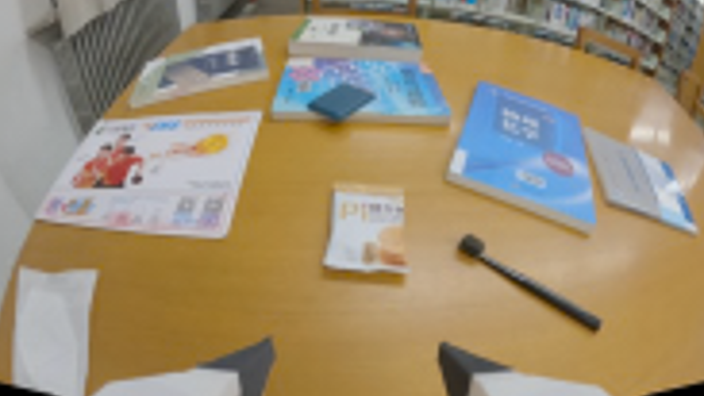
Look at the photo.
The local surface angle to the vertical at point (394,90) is 89 deg.
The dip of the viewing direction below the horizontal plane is 47 deg.
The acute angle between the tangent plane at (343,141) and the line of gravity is 90 deg.
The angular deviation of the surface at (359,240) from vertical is 88 deg.
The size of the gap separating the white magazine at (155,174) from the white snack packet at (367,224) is 10 cm.
